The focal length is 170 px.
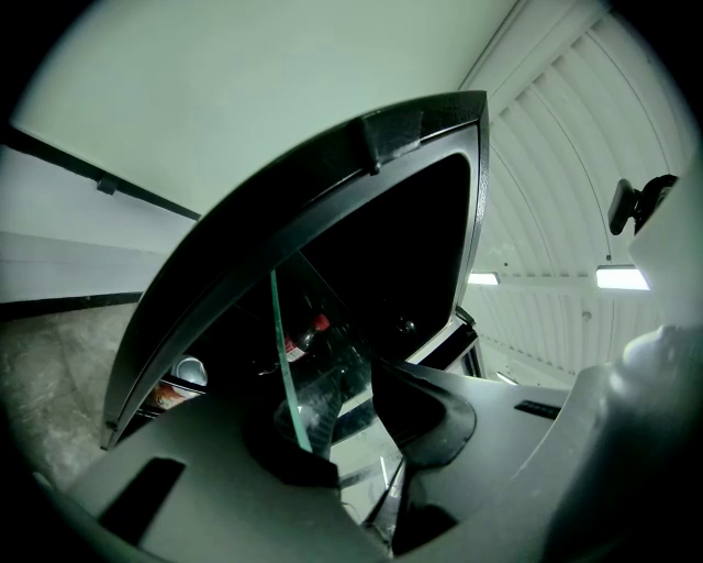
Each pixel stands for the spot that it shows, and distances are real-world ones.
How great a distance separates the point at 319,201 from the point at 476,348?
14.89 inches

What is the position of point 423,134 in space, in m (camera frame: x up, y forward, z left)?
(0.069, 0.060, -0.034)

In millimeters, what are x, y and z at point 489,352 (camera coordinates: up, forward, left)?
(-1820, 3284, -3432)

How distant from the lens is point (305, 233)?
65 millimetres

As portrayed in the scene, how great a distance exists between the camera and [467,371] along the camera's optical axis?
0.33 m

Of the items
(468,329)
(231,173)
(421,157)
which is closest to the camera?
(231,173)

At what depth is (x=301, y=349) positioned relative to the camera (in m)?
0.25

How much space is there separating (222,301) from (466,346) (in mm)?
355

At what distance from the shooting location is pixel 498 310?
237.8 cm

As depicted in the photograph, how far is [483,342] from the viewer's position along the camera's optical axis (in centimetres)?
330.4

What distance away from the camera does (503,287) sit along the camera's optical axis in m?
2.04

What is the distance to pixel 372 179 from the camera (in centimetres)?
6.4

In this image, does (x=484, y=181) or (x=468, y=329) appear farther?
(x=468, y=329)

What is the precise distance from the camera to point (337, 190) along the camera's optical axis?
0.06 meters

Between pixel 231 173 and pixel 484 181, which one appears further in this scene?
pixel 484 181

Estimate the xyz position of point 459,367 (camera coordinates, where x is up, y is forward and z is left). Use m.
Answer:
(-0.208, 0.326, -0.253)

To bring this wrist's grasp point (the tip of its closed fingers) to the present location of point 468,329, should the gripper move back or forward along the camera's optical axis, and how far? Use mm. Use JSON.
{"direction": "forward", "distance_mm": 172}

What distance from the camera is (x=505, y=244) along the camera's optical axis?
167.0 cm

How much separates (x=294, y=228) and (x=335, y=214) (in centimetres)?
1.8

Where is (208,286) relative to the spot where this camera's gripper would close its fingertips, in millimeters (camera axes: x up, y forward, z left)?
(51, -53, 69)

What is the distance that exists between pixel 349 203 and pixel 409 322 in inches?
11.36

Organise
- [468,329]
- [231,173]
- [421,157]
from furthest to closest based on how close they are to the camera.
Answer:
[468,329] → [421,157] → [231,173]

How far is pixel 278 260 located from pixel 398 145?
75mm

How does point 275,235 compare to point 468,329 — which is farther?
point 468,329

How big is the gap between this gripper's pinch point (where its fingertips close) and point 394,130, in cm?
12.9

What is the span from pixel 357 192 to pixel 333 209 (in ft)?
0.04

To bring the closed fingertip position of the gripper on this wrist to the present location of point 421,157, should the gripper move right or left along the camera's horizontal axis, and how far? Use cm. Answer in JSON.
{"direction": "right", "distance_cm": 2.5}
